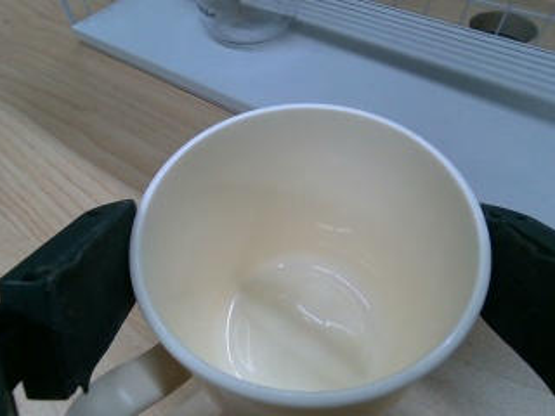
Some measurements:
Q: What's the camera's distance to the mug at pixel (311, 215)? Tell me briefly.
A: It's 139 millimetres away.
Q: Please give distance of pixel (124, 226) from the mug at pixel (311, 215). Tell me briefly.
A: roughly 72 millimetres
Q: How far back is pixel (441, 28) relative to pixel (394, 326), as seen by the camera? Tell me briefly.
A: Depth difference is 146 millimetres.
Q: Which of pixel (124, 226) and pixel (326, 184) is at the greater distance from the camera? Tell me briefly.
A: pixel (326, 184)
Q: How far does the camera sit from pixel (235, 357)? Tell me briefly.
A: Around 132 millimetres.
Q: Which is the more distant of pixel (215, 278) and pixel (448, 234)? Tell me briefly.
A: Pixel (215, 278) sits farther back.
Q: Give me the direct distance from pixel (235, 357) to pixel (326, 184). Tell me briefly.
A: Approximately 69 millimetres.
